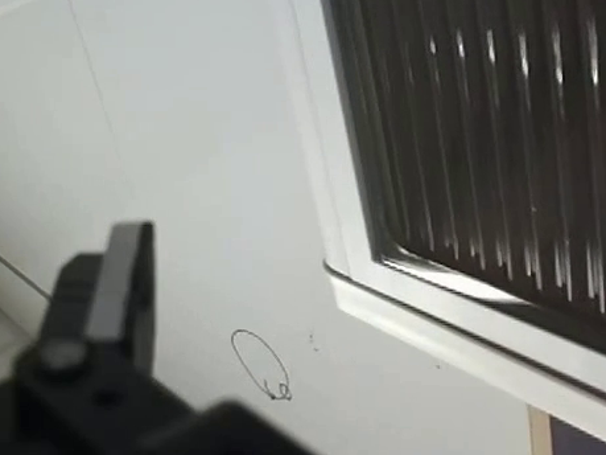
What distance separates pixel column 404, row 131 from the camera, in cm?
Approximately 34.3 cm

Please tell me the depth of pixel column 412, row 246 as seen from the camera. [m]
Approximately 0.369 m

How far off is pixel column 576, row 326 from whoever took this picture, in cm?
Approximately 32.1 cm

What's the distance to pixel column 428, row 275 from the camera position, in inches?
Approximately 14.4 in

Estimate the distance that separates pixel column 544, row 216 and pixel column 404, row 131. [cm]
Approximately 5.9 cm

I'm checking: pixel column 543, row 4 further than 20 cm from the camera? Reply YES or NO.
YES

